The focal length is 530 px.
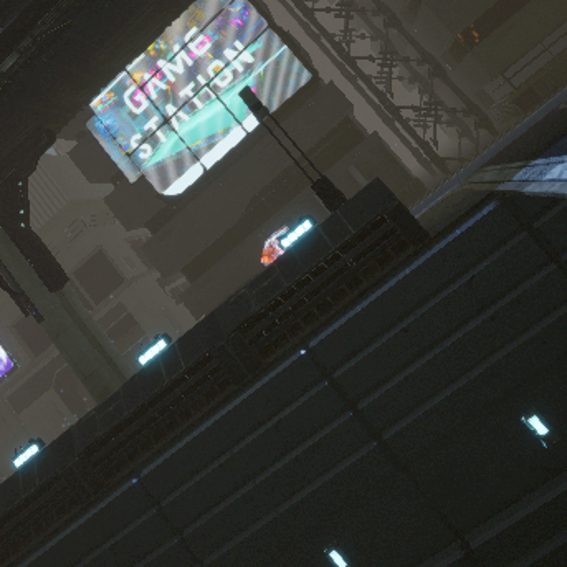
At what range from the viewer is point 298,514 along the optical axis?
14.7m

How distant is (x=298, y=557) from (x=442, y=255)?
8.72 metres

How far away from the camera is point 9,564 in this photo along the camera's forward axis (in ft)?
55.3

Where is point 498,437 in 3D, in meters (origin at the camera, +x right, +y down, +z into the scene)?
(5.07, 3.51, 13.79)

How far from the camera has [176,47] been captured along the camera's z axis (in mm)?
22971

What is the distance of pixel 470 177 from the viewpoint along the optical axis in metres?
17.7

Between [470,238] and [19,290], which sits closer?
[470,238]

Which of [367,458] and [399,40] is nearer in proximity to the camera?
[367,458]

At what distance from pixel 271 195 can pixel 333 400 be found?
13.5 metres

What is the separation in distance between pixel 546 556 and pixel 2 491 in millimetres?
15177

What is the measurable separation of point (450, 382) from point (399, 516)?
12.1 ft

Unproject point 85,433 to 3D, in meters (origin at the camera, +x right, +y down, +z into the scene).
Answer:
(-5.92, 4.31, 16.21)

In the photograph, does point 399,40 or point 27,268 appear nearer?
point 27,268

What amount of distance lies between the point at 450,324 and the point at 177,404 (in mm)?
7746

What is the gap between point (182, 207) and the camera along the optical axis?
26.1 m

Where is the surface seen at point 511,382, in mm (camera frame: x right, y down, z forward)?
(5269, 2171, 13288)

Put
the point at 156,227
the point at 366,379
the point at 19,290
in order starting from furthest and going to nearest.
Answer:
1. the point at 156,227
2. the point at 19,290
3. the point at 366,379

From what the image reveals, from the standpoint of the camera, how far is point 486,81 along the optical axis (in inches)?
892

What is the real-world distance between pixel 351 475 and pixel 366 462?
0.52 m

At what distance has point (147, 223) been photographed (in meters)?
26.5

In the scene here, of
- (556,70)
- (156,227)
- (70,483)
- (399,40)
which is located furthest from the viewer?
(399,40)

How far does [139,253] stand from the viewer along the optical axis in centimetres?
3435

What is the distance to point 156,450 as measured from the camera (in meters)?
15.5
